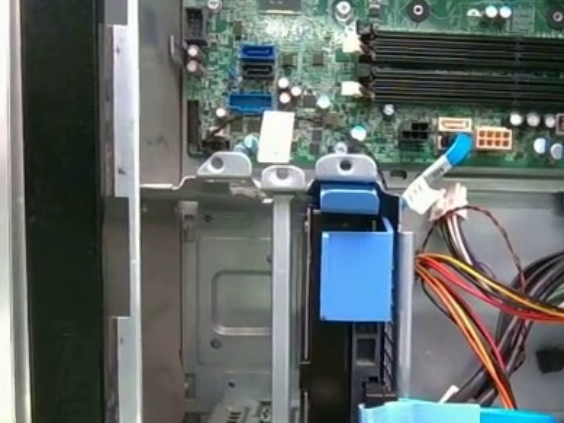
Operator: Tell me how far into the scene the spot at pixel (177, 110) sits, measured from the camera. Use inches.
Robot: Close to 11.9 in.
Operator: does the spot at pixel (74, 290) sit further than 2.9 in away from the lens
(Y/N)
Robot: Y
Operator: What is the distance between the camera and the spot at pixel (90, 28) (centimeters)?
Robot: 15.2 cm.
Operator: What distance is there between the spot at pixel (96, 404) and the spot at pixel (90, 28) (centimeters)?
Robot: I get 9.6 cm.
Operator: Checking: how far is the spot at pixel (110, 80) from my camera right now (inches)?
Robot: The depth is 6.2 in.
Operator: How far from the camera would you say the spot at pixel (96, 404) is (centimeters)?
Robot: It's roughly 15.2 cm from the lens.
